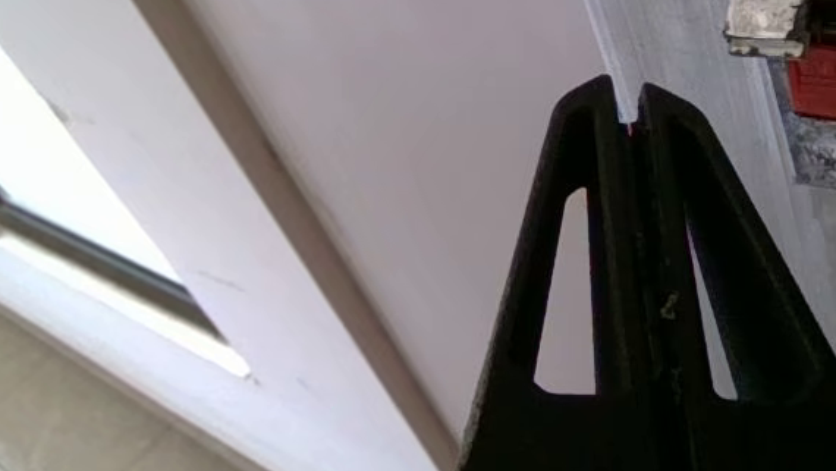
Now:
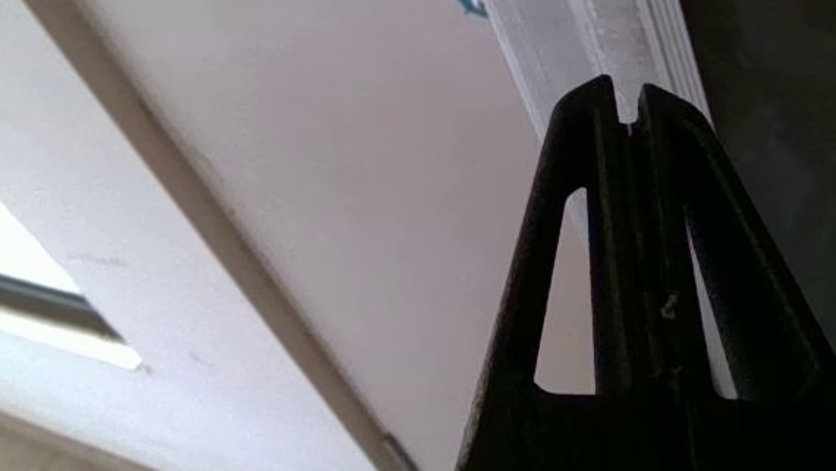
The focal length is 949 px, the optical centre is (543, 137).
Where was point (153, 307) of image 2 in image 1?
[266, 331]
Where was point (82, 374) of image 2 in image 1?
[196, 369]
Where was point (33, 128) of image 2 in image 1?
[160, 150]
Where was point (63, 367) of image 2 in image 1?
[178, 358]
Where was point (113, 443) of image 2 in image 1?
[220, 431]
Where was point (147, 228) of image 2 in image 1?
[263, 261]
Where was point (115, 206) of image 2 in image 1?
[234, 235]
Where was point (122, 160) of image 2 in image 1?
[243, 198]
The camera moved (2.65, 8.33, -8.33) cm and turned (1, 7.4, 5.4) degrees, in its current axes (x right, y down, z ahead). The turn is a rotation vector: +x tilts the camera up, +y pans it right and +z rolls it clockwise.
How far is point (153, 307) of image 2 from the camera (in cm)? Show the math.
Match in image 1: (266, 331)
Lens distortion: small
Corrected for the turn = (266, 331) rotated by (-1, -7.4, -5.4) degrees = (147, 390)
Disparity in y = 390 - 307 = 83 px
Pixels from centre = 390 - 137 = 253 px
Depth = (focal length · move down - pixels from centre · move ahead) / disparity = (949 · 8.33 - 253 · (-8.33)) / 83 = (7905.17 - (-2107.49)) / 83 = 10012.66 / 83 = 120.6 cm
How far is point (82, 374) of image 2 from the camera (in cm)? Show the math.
Match in image 1: (196, 369)
Lens distortion: small
Corrected for the turn = (196, 369) rotated by (-1, -7.4, -5.4) degrees = (74, 440)
Disparity in y = 440 - 374 = 66 px
Pixels from centre = 440 - 137 = 303 px
Depth = (focal length · move down - pixels from centre · move ahead) / disparity = (949 · 8.33 - 303 · (-8.33)) / 66 = (7905.17 - (-2523.99)) / 66 = 10429.16 / 66 = 158.0 cm
